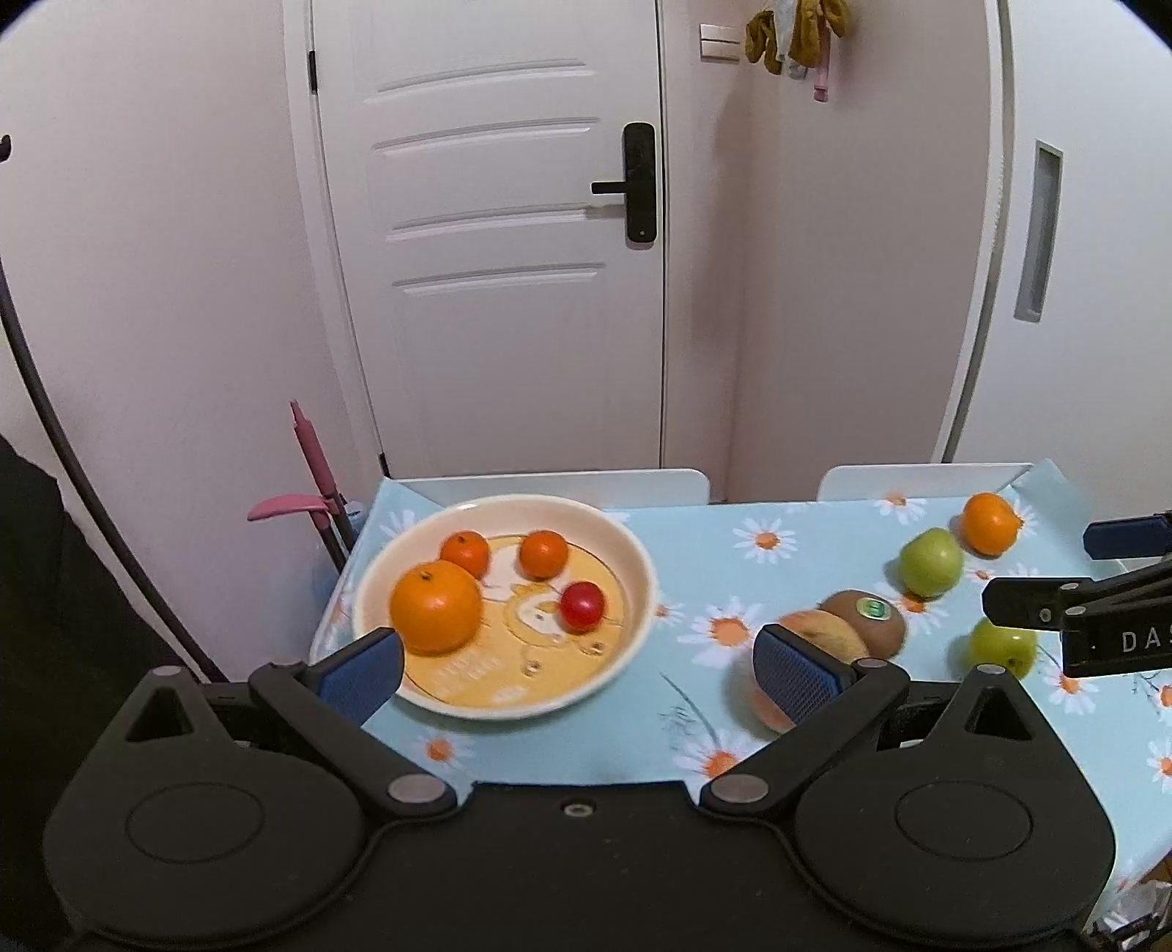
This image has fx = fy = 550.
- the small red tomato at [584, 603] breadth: 29 millimeters.
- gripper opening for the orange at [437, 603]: 59 millimeters.
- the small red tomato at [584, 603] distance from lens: 344 millimeters.
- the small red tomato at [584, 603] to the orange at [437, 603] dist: 92 millimeters.
